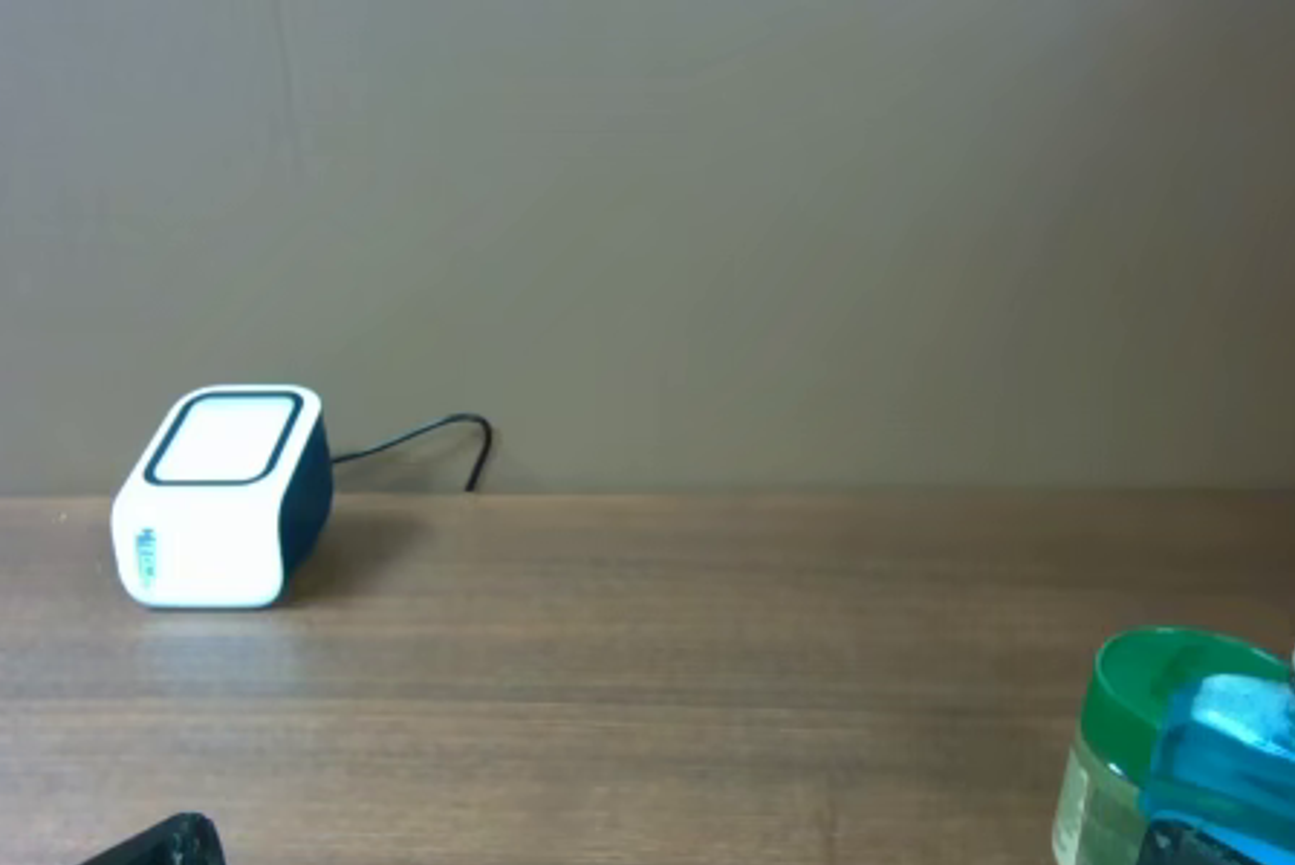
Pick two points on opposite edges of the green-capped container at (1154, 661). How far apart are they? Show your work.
Physical size ≈ 9.6 cm
Edge pixels: (1055, 861), (1214, 634)
Apparent size = √((1214 − 1055)² + (861 − 634)²) = 277 px
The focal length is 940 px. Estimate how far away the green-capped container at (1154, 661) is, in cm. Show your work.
Distance = focal length × physical size / apparent size = 940 × 9.6 / 277 = 32.6 cm
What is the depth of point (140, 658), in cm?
46.1
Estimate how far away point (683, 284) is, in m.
0.588
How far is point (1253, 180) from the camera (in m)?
0.559
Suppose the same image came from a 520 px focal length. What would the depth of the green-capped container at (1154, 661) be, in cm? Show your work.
Distance = focal length × physical size / apparent size = 520 × 9.6 / 277 = 18.0 cm
